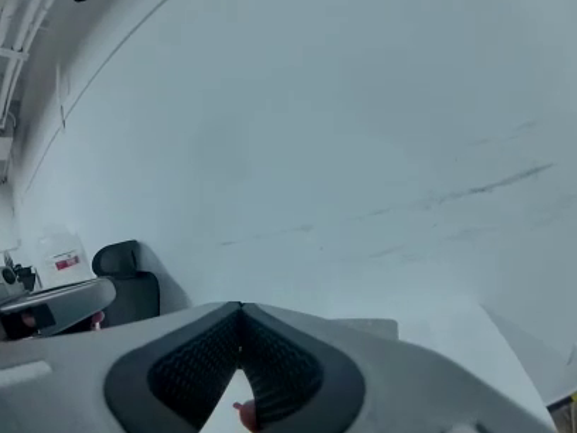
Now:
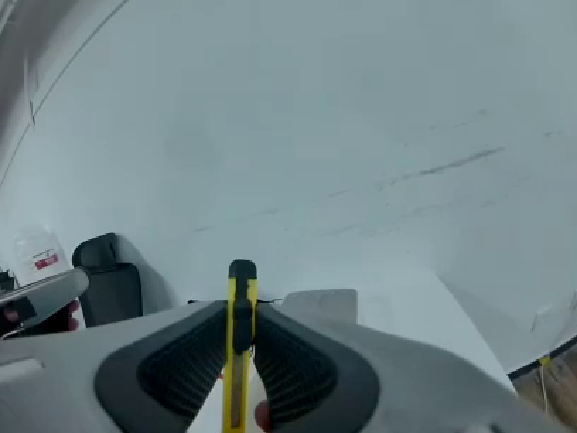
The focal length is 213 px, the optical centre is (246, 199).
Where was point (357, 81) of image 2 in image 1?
[402, 88]
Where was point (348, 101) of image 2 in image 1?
[393, 109]
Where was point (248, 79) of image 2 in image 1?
[283, 85]
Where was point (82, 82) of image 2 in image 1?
[112, 87]
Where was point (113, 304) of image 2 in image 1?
[130, 313]
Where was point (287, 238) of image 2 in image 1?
[321, 259]
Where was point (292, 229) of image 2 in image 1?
[326, 249]
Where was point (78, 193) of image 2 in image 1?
[103, 197]
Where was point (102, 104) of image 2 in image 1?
[131, 108]
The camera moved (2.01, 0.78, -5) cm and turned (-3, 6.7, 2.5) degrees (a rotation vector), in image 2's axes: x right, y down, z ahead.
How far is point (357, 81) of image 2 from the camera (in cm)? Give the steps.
Match in image 1: (402, 88)
Lens distortion: too large to triangulate
Depth by eye ≈ 48.3 cm
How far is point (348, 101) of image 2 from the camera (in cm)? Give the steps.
Match in image 1: (393, 109)
Lens distortion: too large to triangulate
Depth by eye ≈ 50.3 cm
